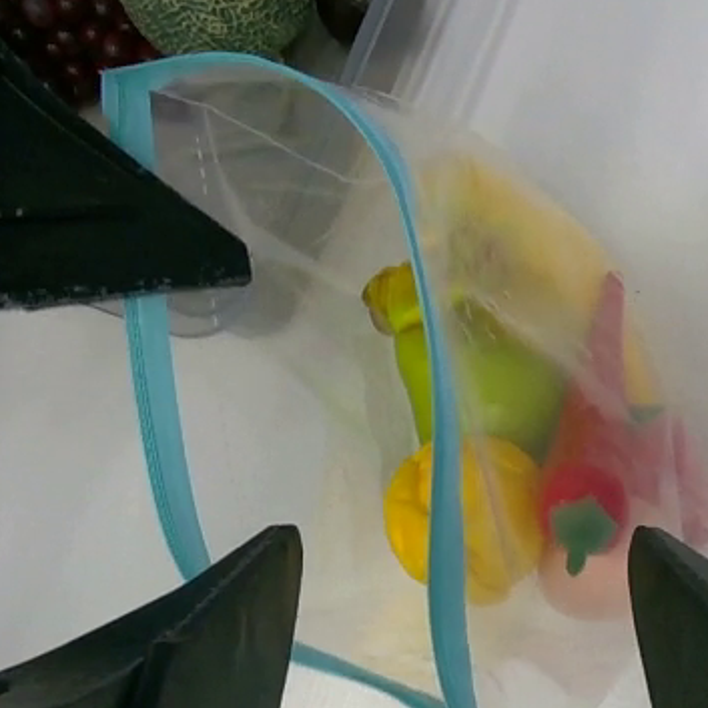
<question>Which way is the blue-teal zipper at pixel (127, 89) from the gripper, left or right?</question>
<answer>Left</answer>
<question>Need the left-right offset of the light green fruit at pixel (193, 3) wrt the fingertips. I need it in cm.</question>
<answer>15.3 centimetres left</answer>
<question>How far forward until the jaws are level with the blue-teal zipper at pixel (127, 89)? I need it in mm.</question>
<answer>145 millimetres</answer>
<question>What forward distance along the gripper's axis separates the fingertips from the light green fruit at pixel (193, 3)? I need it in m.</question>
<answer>0.391 metres</answer>
